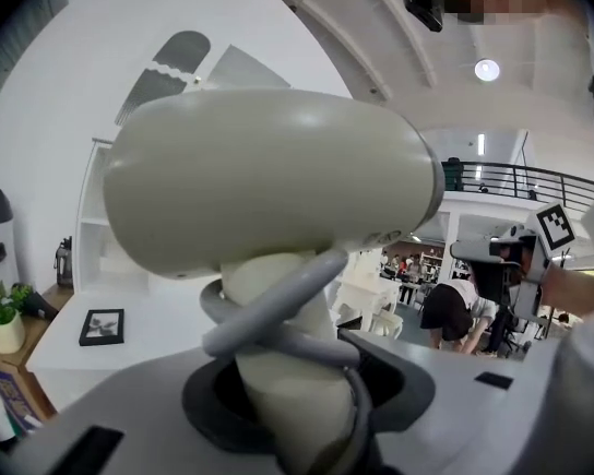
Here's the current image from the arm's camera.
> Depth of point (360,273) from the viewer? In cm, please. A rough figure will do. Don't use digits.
one hundred sixty-five centimetres
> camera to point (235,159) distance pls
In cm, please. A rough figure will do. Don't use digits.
five centimetres
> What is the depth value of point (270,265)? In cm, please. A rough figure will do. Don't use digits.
seven centimetres
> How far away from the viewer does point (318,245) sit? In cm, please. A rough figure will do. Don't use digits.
eight centimetres
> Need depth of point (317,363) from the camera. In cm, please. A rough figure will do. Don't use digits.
six centimetres
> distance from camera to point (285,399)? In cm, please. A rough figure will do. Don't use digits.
six centimetres
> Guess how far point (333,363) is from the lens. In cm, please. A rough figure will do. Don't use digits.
six centimetres
